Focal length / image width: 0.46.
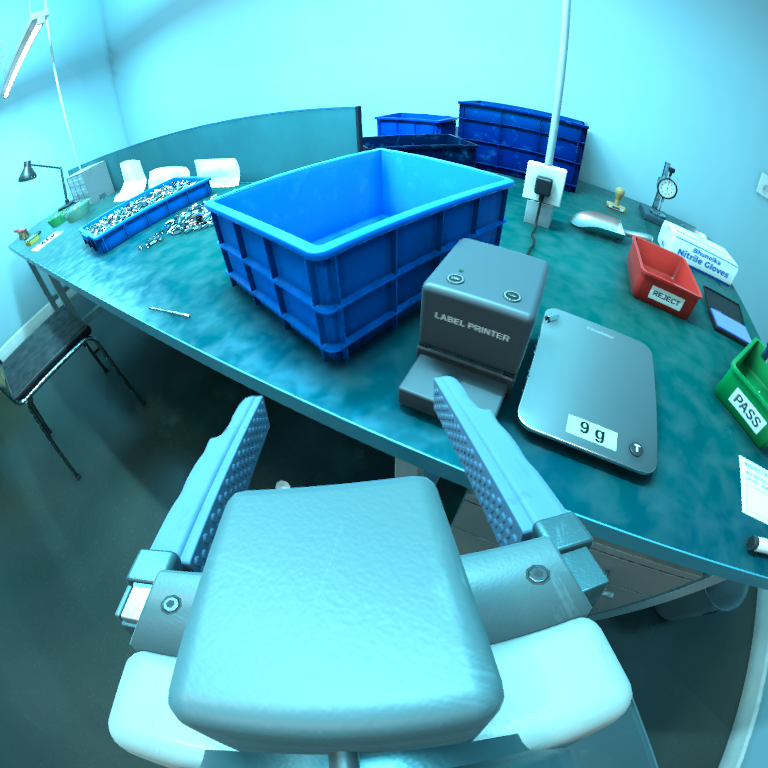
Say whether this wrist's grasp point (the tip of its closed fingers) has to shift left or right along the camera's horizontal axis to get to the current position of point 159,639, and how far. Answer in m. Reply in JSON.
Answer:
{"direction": "left", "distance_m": 0.022}

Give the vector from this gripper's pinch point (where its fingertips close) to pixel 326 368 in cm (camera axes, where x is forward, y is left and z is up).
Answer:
(23.9, 5.0, 2.7)

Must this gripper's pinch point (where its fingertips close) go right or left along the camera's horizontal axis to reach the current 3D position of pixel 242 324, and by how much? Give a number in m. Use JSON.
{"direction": "left", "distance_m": 0.183}

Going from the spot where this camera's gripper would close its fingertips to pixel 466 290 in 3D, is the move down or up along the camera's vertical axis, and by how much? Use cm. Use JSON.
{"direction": "up", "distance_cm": 9.4}

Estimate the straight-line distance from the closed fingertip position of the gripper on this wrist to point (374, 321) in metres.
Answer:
0.262

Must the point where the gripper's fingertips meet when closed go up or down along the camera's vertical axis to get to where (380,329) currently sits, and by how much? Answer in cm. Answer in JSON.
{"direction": "up", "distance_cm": 7.7}

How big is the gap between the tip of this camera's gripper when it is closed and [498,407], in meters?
0.206

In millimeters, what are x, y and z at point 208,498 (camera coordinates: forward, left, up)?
(93, 52, -34)

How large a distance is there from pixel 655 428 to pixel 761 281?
4.623 feet

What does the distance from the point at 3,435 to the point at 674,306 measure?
112.18 inches

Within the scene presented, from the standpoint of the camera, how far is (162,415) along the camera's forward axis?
4.240ft

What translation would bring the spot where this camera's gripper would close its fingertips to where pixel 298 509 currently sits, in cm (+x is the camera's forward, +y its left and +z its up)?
(-12.3, -0.5, -0.8)

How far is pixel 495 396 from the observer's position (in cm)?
33.8

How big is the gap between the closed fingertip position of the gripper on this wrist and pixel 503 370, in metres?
0.220

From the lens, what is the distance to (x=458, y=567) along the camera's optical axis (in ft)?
0.114

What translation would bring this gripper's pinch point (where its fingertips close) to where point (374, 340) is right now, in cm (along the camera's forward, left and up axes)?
(26.8, -0.5, 6.3)

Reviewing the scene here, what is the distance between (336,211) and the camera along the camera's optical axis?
60.7 cm

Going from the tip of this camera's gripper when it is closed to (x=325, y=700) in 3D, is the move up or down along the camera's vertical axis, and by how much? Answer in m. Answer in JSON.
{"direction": "down", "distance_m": 0.017}

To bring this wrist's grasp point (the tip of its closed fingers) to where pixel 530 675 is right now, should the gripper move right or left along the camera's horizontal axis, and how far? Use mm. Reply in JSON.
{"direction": "right", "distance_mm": 37}

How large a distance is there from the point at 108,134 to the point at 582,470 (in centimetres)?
352.6
